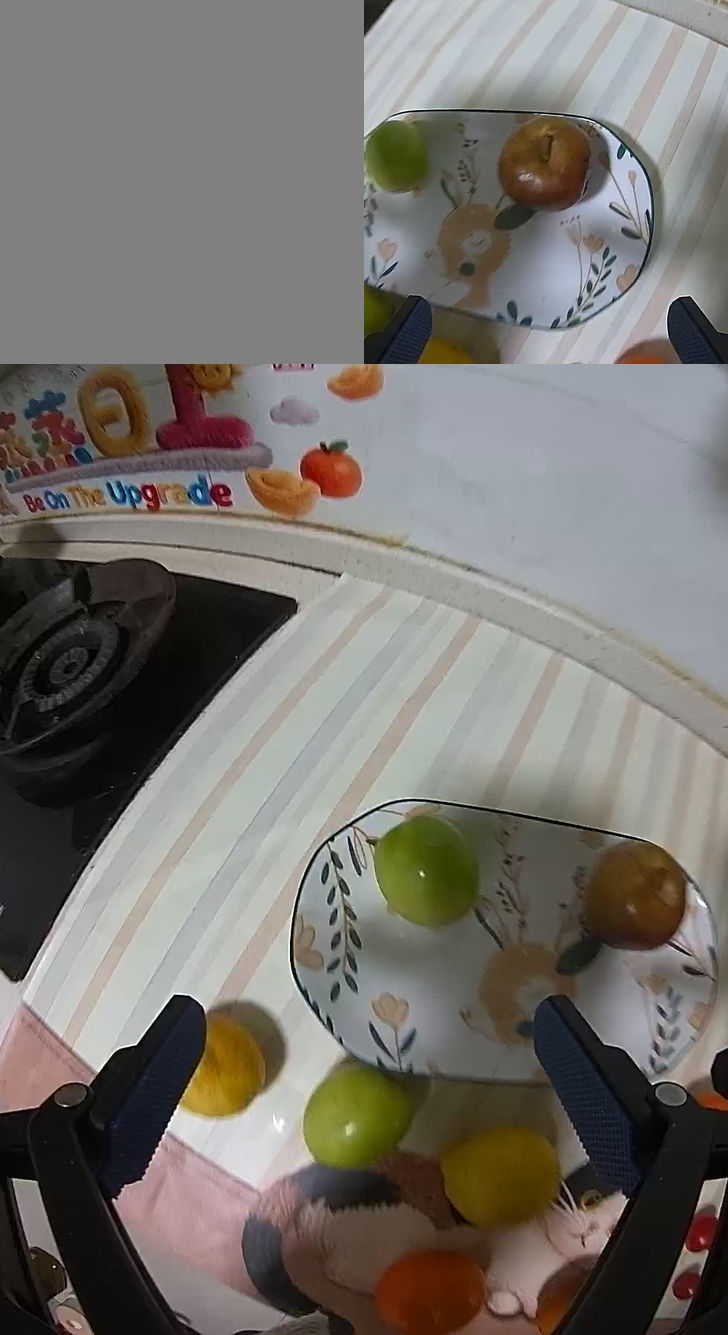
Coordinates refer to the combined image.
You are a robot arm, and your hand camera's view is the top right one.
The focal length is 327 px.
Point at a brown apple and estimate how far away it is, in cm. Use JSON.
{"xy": [546, 164], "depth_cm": 20.0}
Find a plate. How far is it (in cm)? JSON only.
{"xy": [619, 233], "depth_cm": 23.3}
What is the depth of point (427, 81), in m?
0.305
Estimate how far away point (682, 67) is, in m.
0.265
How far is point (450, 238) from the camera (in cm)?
25.9
